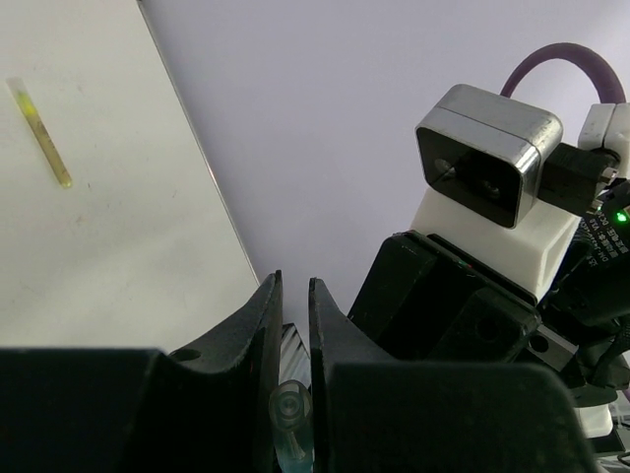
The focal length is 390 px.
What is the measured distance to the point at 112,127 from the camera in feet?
1.674

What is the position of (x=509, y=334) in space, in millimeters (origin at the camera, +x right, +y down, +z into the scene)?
(64, 31, 124)

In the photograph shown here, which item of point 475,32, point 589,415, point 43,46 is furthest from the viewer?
point 475,32

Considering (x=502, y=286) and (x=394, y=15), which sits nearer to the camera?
(x=502, y=286)

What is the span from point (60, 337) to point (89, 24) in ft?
1.393

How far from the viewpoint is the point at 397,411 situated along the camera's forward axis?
0.031 meters

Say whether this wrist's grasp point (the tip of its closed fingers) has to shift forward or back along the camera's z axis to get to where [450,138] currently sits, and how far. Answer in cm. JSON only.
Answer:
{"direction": "back", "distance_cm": 2.3}

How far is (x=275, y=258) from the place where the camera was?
31.25 inches

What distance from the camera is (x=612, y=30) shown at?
53.8 centimetres

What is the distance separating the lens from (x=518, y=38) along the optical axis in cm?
57.2

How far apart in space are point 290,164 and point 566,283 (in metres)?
0.586

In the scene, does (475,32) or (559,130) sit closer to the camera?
(559,130)

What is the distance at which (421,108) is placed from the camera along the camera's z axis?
25.14 inches

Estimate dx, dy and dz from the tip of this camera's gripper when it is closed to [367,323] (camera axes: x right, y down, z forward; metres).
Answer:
(0.027, 0.016, 0.005)

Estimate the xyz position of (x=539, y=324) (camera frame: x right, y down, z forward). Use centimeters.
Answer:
(7.8, 3.0, 13.2)

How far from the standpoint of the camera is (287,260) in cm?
78.7

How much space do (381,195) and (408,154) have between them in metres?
0.086

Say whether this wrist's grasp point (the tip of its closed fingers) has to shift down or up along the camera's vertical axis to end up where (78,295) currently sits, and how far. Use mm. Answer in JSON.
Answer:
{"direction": "down", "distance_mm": 41}

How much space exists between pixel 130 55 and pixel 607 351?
26.57 inches

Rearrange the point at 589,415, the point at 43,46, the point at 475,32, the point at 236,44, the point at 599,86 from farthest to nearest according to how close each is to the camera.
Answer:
1. the point at 236,44
2. the point at 475,32
3. the point at 43,46
4. the point at 589,415
5. the point at 599,86

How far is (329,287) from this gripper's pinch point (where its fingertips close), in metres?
0.639

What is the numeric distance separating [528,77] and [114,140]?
0.604m

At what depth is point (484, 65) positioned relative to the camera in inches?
23.51

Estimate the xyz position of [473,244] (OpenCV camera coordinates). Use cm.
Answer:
(6.5, 0.2, 15.6)

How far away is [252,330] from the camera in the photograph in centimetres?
9.0

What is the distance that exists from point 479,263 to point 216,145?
26.75 inches

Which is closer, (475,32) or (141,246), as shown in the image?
(141,246)
